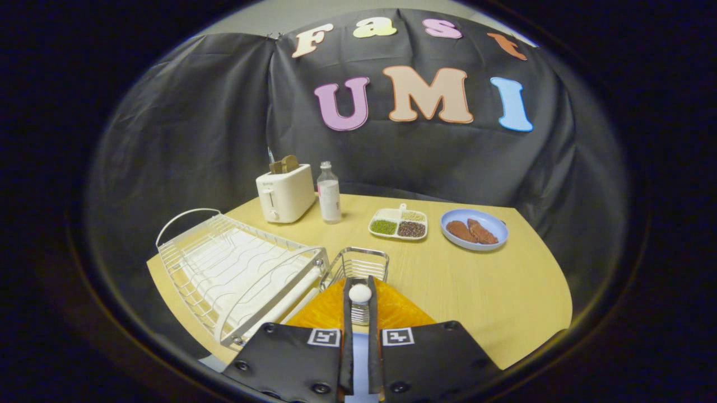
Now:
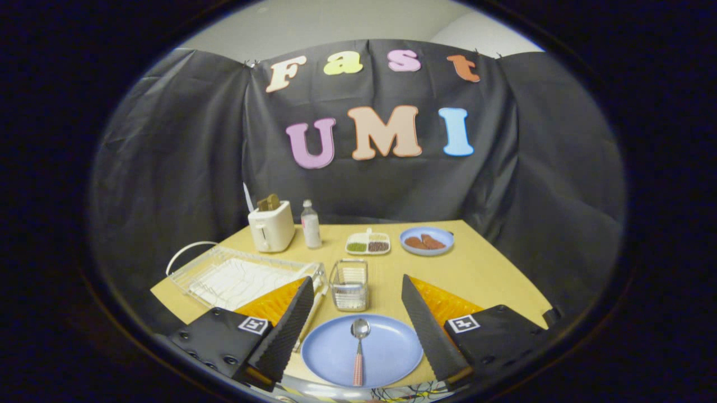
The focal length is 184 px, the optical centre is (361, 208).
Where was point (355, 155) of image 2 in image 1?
[393, 116]
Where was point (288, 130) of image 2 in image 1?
[316, 91]
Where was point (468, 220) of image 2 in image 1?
[520, 210]
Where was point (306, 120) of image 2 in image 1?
[336, 81]
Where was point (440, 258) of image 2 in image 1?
[489, 256]
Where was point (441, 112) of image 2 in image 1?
[493, 80]
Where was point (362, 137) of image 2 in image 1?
[401, 97]
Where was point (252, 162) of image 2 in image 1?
[277, 126]
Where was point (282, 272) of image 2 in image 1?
[276, 250]
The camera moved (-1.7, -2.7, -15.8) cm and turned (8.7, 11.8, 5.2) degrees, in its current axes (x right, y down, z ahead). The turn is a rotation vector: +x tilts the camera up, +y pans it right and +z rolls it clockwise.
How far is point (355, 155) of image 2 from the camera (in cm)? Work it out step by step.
In image 1: (393, 116)
Lens distortion: too large to triangulate
Depth ~ 90.9 cm
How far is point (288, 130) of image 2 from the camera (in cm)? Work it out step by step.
In image 1: (316, 91)
Lens distortion: too large to triangulate
Depth ~ 93.4 cm
